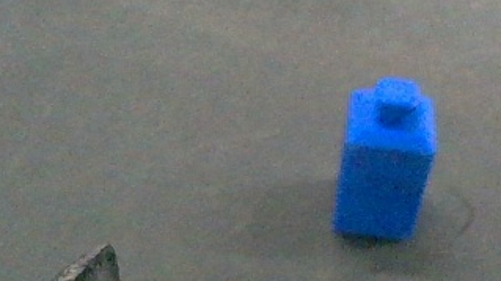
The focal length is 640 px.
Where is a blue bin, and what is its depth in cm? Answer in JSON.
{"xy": [390, 151], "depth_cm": 32.3}
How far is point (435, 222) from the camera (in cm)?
38.2
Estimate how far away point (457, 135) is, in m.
0.448
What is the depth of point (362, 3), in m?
0.592
